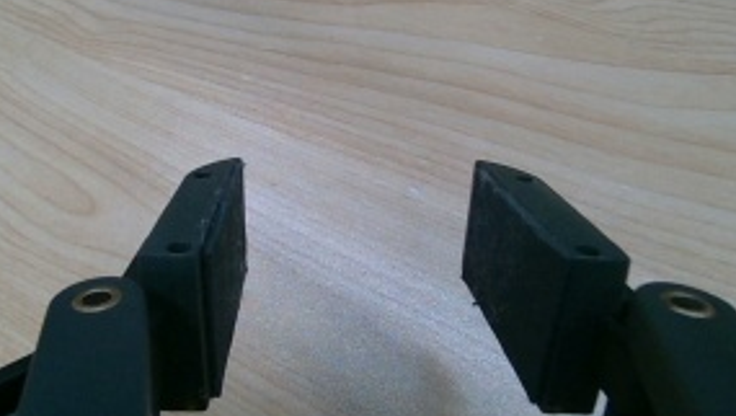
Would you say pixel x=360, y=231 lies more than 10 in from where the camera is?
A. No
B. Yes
A.
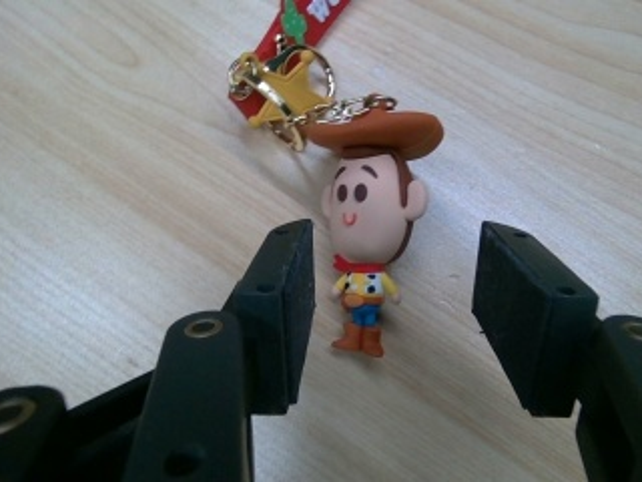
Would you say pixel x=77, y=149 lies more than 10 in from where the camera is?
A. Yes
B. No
B.
